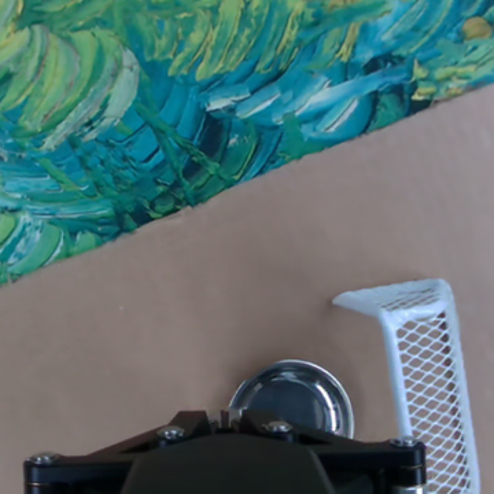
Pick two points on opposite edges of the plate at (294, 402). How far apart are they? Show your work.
True size ≈ 5.2 cm
Opposite edges: (249, 379), (350, 406)
Size in pixels = √((350 − 249)² + (406 − 379)²) = 105 px
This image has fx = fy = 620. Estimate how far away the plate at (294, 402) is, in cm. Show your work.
Distance from the camera = focal length × true size ÷ size in pixels = 620 × 5.2 ÷ 105 = 30.7 cm
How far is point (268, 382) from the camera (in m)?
0.295
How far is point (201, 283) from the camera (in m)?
0.296
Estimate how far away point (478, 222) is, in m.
0.318
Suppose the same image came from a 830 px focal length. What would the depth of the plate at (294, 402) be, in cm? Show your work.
Distance from the camera = focal length × true size ÷ size in pixels = 830 × 5.2 ÷ 105 = 41.1 cm
